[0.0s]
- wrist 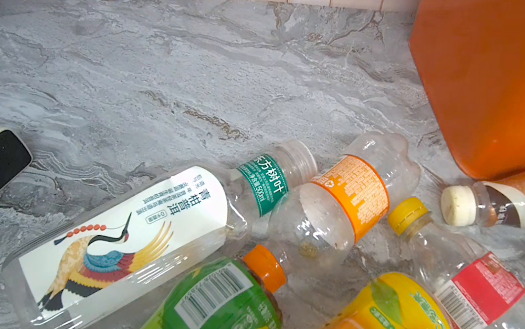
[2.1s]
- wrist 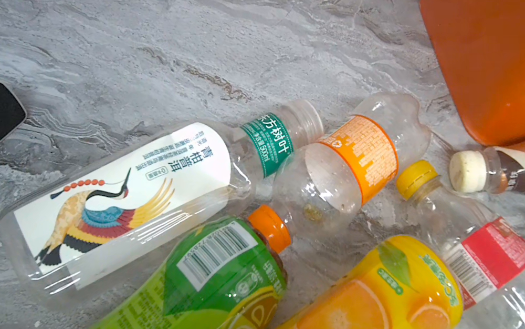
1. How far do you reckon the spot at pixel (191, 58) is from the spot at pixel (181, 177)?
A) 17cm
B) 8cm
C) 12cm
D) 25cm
A) 17cm
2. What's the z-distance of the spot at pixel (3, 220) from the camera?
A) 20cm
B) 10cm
A) 20cm
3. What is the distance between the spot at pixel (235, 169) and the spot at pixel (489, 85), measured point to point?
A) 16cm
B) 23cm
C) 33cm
B) 23cm
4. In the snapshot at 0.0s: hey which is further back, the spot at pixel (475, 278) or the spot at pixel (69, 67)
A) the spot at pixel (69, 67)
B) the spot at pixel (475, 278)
A) the spot at pixel (69, 67)
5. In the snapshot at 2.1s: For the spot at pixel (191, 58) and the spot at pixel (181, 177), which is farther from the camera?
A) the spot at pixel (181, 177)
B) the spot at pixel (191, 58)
B) the spot at pixel (191, 58)
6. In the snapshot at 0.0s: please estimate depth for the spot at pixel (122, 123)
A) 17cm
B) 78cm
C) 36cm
C) 36cm
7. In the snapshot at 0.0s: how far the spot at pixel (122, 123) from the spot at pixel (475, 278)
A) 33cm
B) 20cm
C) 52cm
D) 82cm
A) 33cm
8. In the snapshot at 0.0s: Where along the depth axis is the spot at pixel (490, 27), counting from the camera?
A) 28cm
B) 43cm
A) 28cm
